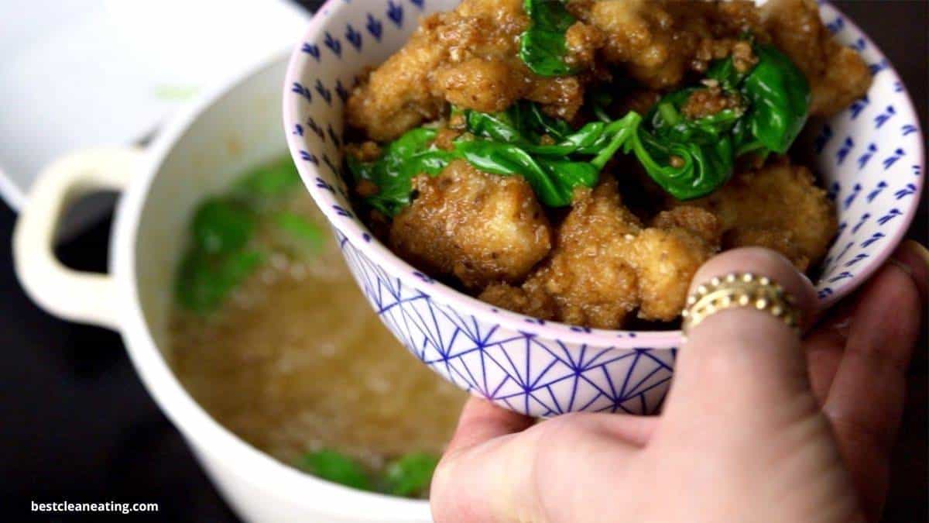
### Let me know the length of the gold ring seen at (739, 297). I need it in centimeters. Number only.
2.0

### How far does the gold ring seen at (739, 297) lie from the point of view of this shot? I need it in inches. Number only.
9.9

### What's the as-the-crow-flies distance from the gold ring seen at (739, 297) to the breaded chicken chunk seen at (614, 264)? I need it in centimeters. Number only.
4.5

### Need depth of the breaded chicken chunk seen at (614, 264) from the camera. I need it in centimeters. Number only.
29.2

